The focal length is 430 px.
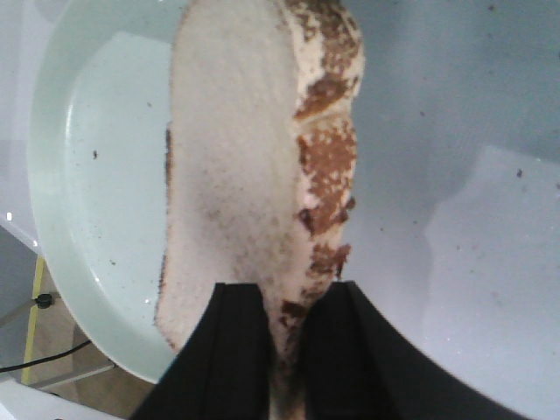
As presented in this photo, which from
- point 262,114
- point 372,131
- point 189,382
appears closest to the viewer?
point 189,382

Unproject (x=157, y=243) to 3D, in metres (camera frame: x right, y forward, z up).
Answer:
(-0.062, 0.221, -0.022)

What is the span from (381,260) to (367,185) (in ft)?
0.092

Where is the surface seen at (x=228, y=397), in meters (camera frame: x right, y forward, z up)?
(-0.008, 0.071, -0.032)

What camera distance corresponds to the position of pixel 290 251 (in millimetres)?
88

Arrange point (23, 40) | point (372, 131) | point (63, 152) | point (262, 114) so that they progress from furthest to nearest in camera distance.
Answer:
point (23, 40) → point (63, 152) → point (372, 131) → point (262, 114)

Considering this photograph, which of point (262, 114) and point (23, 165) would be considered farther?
point (23, 165)

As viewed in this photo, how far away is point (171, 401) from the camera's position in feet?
0.230

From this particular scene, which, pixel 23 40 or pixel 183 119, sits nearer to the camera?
pixel 183 119

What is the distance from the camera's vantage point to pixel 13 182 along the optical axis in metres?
0.309

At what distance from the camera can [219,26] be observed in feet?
0.378

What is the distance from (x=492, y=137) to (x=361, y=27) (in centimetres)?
5.9

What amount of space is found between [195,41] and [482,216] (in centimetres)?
10.6

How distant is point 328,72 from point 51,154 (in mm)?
221

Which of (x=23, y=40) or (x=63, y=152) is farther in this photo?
(x=23, y=40)

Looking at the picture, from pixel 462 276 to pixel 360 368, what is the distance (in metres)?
0.082

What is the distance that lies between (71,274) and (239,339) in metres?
0.198

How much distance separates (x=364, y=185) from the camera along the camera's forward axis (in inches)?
6.30

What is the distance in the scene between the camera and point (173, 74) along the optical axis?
0.153 m

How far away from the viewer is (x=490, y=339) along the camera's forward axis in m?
0.142

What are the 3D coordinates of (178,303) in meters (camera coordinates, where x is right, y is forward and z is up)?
(-0.041, 0.177, -0.042)

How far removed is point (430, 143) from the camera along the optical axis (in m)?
0.146

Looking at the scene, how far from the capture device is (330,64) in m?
0.081
